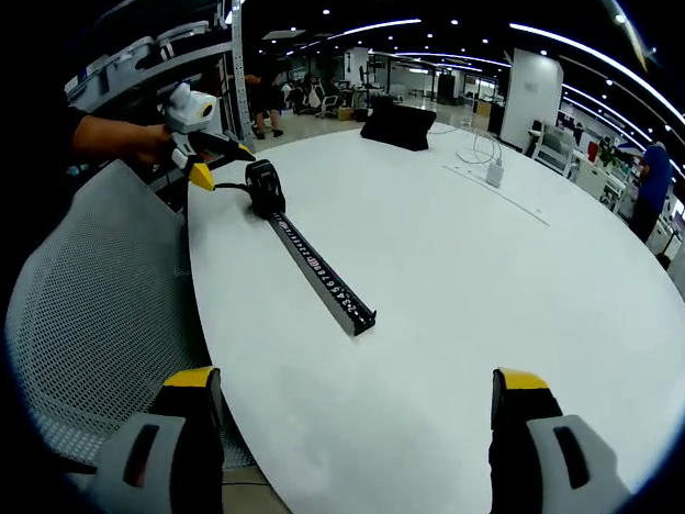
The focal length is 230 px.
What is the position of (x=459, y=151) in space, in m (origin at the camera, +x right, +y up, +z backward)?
(0.384, 0.354, -0.646)

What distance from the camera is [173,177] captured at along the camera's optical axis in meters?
0.88

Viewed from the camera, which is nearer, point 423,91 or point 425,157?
point 425,157

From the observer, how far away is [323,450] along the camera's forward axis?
13.6cm

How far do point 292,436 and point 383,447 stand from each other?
0.07m

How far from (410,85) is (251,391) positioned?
648.0 centimetres

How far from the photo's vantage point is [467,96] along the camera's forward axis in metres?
4.24

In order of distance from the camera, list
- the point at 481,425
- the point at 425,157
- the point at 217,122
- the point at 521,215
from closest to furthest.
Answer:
1. the point at 481,425
2. the point at 521,215
3. the point at 425,157
4. the point at 217,122

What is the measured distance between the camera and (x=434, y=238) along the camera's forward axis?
0.32 meters

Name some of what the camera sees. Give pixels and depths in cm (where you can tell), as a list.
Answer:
- blade (318, 269): 26.5 cm
- mesh chair (98, 323)

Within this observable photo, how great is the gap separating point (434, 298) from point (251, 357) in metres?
0.20

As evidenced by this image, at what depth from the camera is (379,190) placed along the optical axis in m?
0.42

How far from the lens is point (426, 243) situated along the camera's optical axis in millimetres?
309

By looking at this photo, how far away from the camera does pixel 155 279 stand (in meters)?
0.24

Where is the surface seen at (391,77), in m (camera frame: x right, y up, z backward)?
(1.176, 4.505, -4.464)

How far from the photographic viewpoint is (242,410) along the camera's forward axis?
0.16 m

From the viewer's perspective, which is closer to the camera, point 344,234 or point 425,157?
point 344,234

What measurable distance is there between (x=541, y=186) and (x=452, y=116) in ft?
16.83
